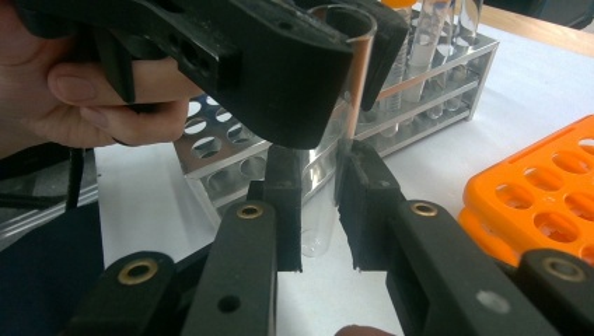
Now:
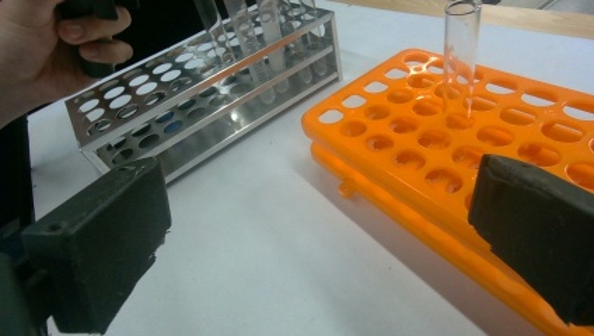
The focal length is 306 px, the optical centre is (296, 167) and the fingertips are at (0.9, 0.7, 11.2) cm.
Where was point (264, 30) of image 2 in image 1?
[413, 54]
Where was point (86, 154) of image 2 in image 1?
[188, 182]
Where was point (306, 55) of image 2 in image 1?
[445, 89]
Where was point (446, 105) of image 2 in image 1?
out of view
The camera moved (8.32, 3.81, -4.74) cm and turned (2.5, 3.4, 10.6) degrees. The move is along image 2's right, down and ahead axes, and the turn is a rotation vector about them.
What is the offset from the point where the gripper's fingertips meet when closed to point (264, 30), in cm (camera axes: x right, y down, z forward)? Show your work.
Same point in image 1: (413, 54)
Lens distortion: small
With the camera's turn undone = (413, 54) rotated by (-2.5, -3.4, -10.6) degrees = (370, 54)
Shift in x = 370 − 264 = 106 px
Pixels from centre = 370 − 296 = 74 px
Depth = (focal length × move right − pixels from centre × move ahead) ÷ shift = (306 × 8.32 − 74 × (-4.74)) ÷ 106 = (2545.92 − (-350.76)) ÷ 106 = 2896.68 ÷ 106 = 27.3 cm
Right of the camera = (x − centre x) × depth ÷ focal length = (264 − 296) × 27.3 ÷ 306 = -2.9 cm
Down from the camera = (y − centre y) × depth ÷ focal length = (30 − 167) × 27.3 ÷ 306 = -12.2 cm
Offset = (right, down, depth) − fingertips = (-2.9, -12.2, 27.3) − (0.9, 0.7, 11.2) = (-3.8, -12.9, 16.1) cm
Would the fingertips close on that exact spot? no
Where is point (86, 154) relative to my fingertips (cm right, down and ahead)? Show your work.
Same point in image 1: (188, 182)
Lens distortion: small
With the camera's turn undone = (188, 182) rotated by (-2.5, -3.4, -10.6) degrees = (173, 218)
Shift in x = 173 − 86 = 87 px
Pixels from centre = 173 − 296 = -123 px
Depth = (focal length × move right − pixels from centre × move ahead) ÷ shift = (306 × 8.32 − (-123) × (-4.74)) ÷ 87 = (2545.92 − 583.02) ÷ 87 = 1962.9 ÷ 87 = 22.6 cm
Right of the camera ≈ -15.7 cm
Down from the camera ≈ -1.0 cm
Offset = (right, down, depth) − fingertips = (-15.7, -1.0, 22.6) − (0.9, 0.7, 11.2) = (-16.6, -1.7, 11.4) cm
Would the fingertips close on that exact spot? no
